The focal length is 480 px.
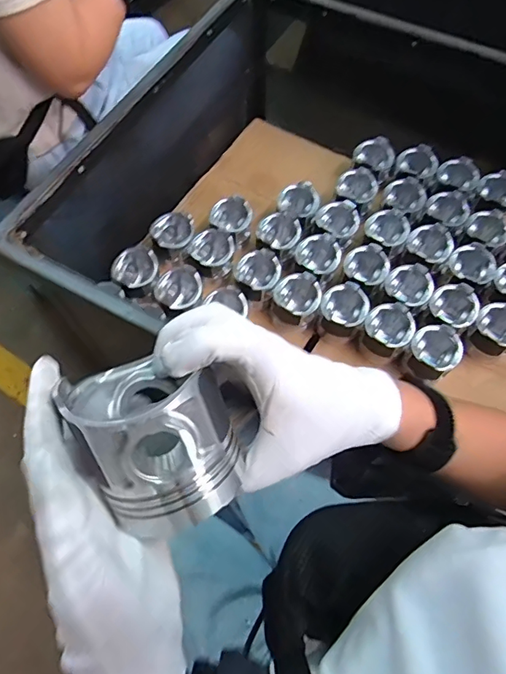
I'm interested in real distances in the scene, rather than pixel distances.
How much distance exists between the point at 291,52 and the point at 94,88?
1.023 meters

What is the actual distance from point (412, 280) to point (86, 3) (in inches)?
26.26

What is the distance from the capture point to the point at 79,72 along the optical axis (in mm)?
678

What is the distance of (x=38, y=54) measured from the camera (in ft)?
2.098

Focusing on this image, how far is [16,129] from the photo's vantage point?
2.510 ft

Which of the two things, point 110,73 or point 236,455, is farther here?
point 110,73

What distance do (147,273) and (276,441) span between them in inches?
26.19

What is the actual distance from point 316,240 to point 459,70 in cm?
47.9

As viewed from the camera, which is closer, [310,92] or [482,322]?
[482,322]

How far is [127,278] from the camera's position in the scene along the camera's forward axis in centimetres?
88.5

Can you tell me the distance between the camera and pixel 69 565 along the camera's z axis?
20.1 centimetres

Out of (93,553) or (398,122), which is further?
(398,122)

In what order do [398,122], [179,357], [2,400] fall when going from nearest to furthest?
[179,357]
[2,400]
[398,122]

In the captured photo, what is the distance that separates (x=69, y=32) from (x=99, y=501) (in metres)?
0.631

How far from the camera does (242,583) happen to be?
0.585 m

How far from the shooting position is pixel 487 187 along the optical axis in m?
0.956

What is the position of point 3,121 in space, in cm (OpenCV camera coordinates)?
(-38.9, -33.7, 74.7)

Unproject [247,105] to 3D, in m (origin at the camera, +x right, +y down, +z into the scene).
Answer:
(-0.013, -0.524, 1.084)

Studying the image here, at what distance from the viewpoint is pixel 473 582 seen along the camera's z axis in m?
0.255

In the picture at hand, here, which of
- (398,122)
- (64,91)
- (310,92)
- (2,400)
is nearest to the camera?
(64,91)

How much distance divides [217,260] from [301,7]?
0.505 meters

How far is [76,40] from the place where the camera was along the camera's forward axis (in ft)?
2.103

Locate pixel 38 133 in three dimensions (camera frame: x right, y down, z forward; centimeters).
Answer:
(-35.7, -33.9, 79.6)
